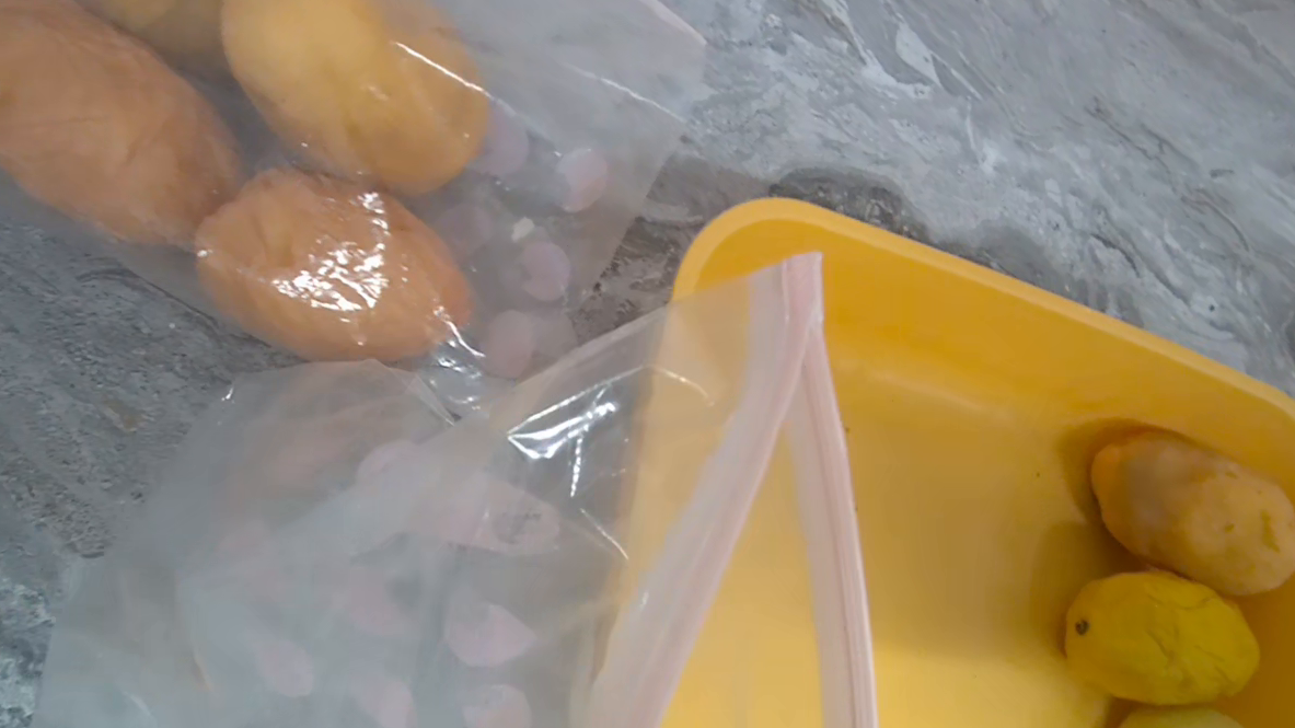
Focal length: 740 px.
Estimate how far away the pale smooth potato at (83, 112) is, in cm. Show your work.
Real size ≈ 5.6 cm
Edges: (20, 187), (142, 45)
Size in the image = √((142 - 20)² + (187 - 45)²) = 187 px
Distance from the camera = focal length × real size / size in the image = 740 × 5.6 / 187 = 22.2 cm
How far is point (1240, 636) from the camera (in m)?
0.34
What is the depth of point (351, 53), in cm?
22.4
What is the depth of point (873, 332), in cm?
33.7
